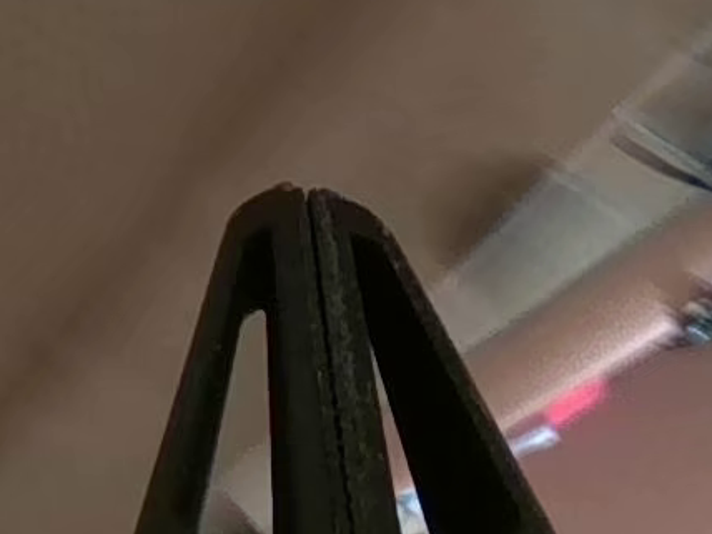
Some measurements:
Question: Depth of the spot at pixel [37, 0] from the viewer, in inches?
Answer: 7.1

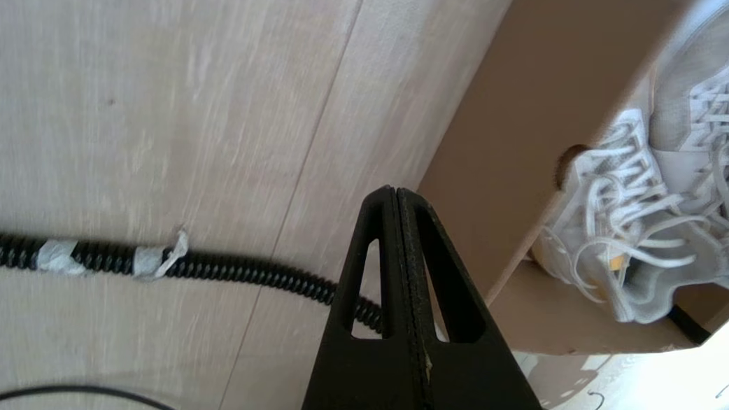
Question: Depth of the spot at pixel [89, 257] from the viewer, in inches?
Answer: 12.2

